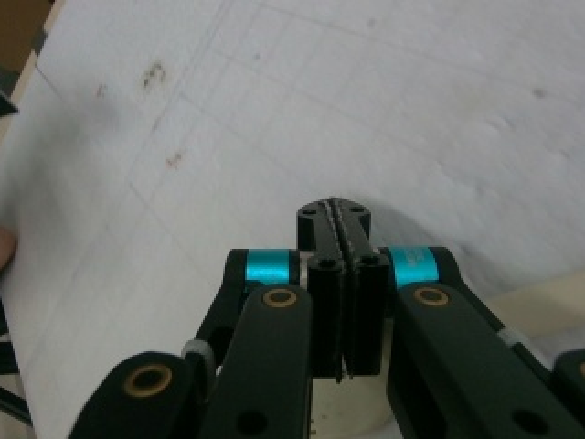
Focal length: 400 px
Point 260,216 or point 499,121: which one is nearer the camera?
point 499,121

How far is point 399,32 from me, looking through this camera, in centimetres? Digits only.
11.4

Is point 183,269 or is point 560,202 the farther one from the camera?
point 183,269

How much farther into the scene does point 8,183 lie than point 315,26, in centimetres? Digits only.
15.1

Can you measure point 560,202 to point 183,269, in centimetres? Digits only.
11.7

